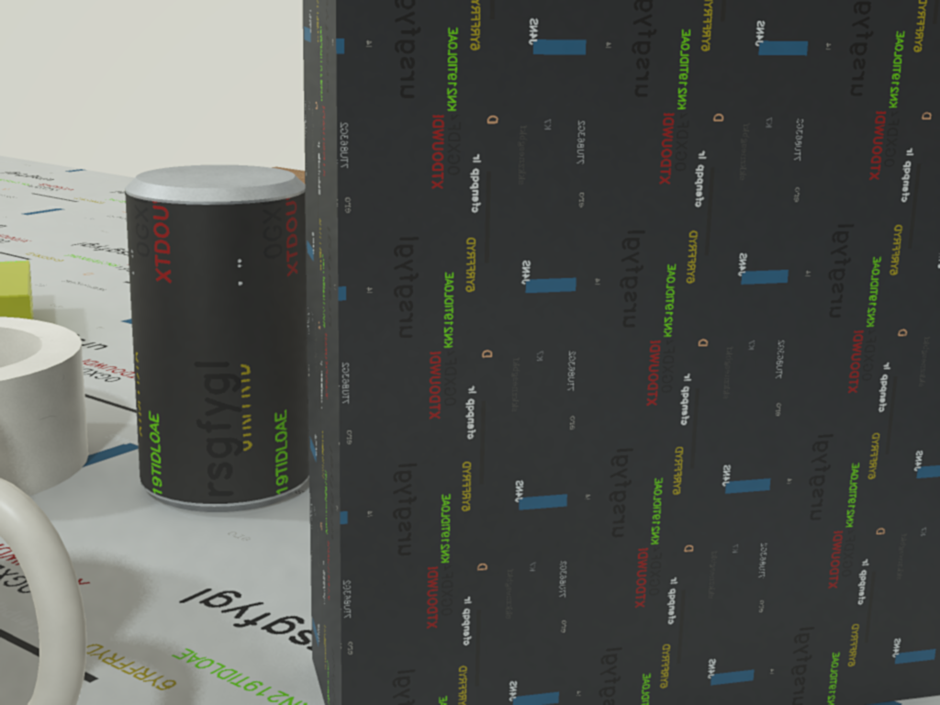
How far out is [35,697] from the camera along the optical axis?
299mm

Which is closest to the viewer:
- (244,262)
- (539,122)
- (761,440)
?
(539,122)

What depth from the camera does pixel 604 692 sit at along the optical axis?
359 mm

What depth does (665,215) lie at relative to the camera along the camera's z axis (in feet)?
1.068

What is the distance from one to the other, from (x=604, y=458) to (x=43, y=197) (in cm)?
92.5

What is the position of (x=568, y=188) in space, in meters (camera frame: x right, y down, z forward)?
(0.023, -0.039, 0.318)

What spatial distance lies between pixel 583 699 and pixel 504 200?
0.136 meters

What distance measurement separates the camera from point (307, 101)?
0.348 metres

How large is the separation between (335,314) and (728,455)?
0.109m

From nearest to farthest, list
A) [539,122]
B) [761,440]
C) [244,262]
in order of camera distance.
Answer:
1. [539,122]
2. [761,440]
3. [244,262]

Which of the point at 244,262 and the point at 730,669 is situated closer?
the point at 730,669

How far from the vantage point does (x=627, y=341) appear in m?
0.332

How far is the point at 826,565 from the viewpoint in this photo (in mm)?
365

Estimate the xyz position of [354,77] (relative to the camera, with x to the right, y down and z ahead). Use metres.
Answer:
(-0.025, -0.061, 0.299)

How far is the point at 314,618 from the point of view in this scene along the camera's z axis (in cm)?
38.9

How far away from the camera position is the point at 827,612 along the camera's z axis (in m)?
0.369

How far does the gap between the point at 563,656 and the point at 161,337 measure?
21.0 cm

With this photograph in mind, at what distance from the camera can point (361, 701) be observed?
1.121ft

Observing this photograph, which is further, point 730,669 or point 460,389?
point 730,669

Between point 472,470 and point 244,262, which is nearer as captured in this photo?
point 472,470

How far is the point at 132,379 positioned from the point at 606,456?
381 millimetres

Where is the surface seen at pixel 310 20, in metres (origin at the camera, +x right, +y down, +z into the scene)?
(-0.039, -0.082, 0.334)

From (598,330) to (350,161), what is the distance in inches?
2.92
